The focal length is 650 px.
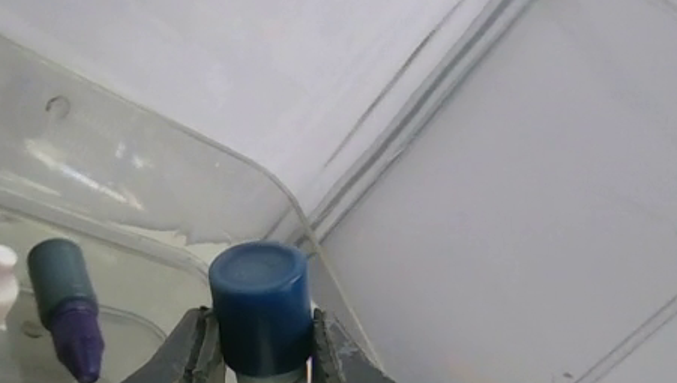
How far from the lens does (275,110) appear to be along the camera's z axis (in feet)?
1.93

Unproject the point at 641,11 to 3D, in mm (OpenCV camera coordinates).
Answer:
(291, -173, 672)

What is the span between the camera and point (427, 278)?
740 mm

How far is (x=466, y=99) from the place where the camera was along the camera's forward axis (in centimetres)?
74.3

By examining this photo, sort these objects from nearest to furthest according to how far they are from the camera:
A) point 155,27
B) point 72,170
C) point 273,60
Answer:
1. point 72,170
2. point 155,27
3. point 273,60

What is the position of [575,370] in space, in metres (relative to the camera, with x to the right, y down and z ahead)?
(0.235, 0.179, 0.661)

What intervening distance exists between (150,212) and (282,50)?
243 millimetres

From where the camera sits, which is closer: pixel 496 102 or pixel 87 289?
pixel 87 289

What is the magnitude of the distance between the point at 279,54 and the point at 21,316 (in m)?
0.36

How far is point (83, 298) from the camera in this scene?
22.1cm

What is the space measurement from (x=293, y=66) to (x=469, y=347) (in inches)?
14.15

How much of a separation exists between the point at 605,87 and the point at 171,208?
50.1cm

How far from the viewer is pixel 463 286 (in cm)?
72.2

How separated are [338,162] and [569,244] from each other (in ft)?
0.83

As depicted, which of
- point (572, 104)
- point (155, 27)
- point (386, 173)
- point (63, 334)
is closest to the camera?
point (63, 334)

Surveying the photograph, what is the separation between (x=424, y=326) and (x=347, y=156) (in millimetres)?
209

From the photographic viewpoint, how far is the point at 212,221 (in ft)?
1.15

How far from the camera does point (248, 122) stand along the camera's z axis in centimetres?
57.6

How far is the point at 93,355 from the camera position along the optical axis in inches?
8.16

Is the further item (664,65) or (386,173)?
(386,173)

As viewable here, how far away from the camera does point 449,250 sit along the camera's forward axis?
0.73 metres

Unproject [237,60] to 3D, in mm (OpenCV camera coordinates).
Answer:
(-79, -101, 510)
